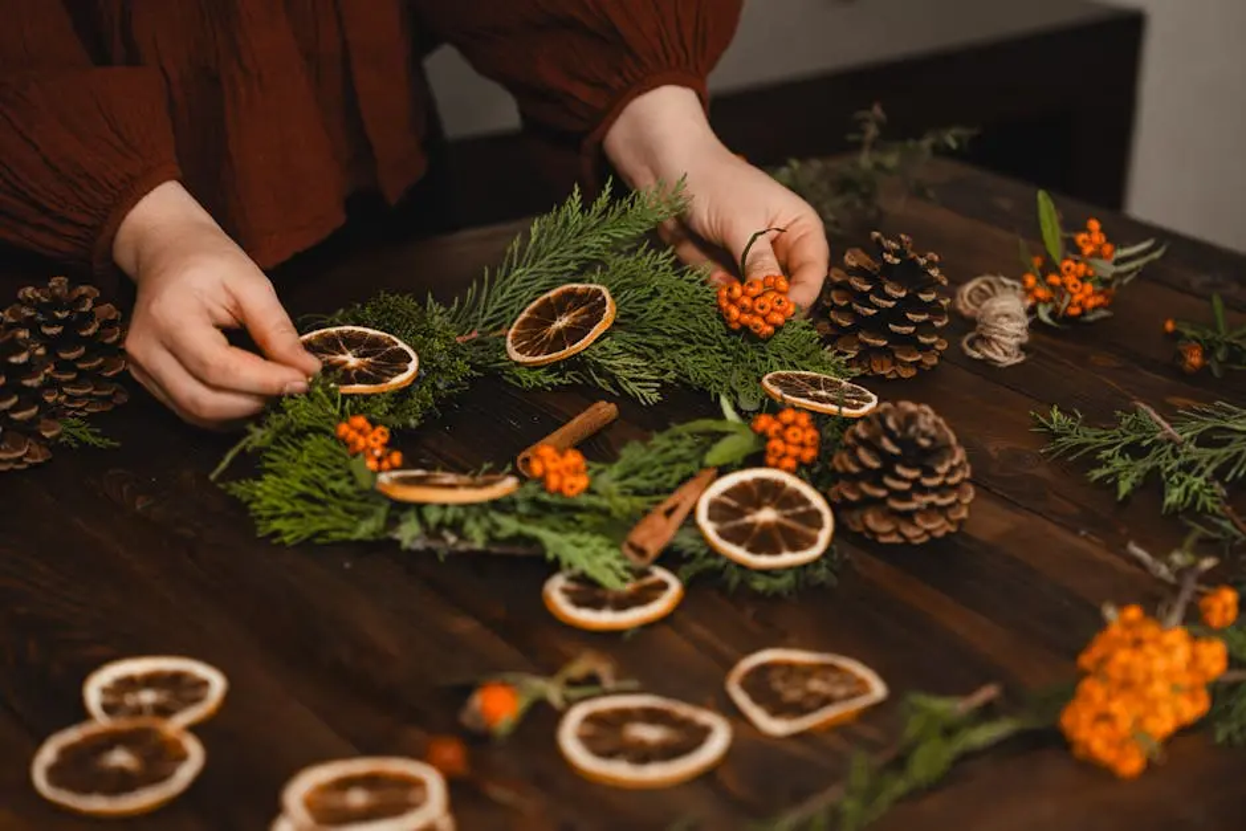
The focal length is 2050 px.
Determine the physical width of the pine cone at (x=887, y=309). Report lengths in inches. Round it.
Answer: 3 in.
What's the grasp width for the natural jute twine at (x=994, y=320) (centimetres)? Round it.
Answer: 4 cm.
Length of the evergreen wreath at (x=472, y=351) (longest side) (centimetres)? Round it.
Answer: 30 cm.
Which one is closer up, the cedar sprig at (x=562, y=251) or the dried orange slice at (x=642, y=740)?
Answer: The dried orange slice.
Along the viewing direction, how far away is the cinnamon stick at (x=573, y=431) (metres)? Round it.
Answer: 0.95 m.
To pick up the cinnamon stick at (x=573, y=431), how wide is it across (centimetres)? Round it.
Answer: 1 cm.
